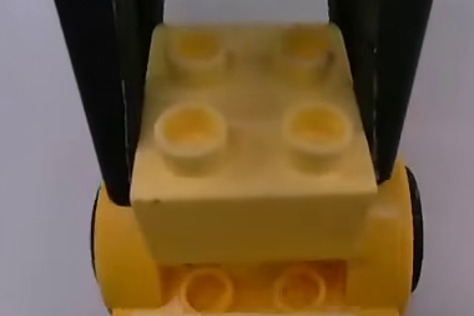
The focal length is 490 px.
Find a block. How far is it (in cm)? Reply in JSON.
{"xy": [253, 171], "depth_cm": 6.5}
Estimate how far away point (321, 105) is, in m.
0.072
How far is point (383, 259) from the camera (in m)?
0.080
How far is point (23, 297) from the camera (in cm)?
10.9
